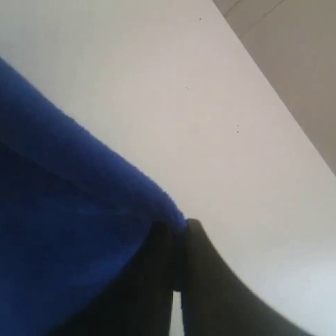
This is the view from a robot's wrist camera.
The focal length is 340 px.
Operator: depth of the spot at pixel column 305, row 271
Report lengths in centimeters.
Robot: 30.5 cm
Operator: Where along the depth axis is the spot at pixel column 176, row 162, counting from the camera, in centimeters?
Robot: 26.6 cm
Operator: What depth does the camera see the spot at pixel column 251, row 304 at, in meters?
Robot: 0.071 m
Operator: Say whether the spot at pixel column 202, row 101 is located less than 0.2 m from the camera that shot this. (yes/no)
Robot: no
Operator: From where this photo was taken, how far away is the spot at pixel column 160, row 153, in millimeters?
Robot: 260 mm
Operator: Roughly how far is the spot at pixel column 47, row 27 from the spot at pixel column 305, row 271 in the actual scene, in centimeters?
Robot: 28.5 cm
